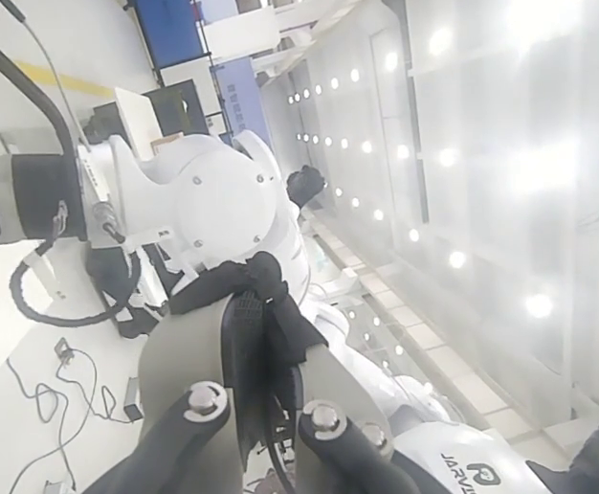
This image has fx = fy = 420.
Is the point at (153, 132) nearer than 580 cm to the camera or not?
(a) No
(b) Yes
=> (b) Yes
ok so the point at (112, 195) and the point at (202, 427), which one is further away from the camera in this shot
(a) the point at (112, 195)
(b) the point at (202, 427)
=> (a) the point at (112, 195)
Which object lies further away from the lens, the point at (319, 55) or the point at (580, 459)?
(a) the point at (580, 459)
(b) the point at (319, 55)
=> (b) the point at (319, 55)
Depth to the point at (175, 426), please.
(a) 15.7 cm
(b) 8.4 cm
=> (b) 8.4 cm
